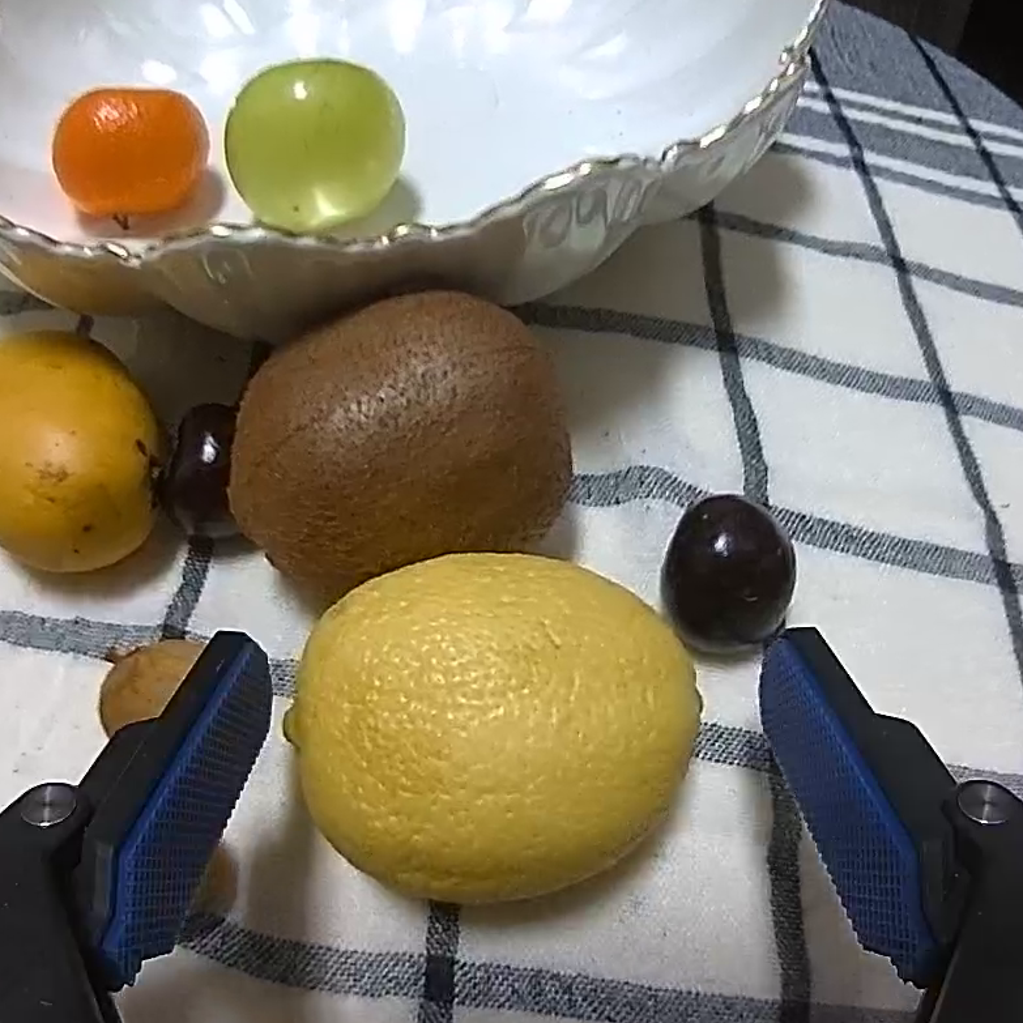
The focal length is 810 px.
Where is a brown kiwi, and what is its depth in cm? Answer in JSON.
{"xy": [396, 435], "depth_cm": 12.8}
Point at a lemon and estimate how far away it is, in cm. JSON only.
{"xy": [490, 724], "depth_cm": 9.4}
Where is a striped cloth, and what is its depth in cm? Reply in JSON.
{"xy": [904, 341], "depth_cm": 20.4}
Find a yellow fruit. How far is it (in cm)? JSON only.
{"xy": [47, 435], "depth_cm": 13.9}
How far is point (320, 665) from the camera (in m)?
0.103
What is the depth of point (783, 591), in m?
0.141
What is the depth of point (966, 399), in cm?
19.1
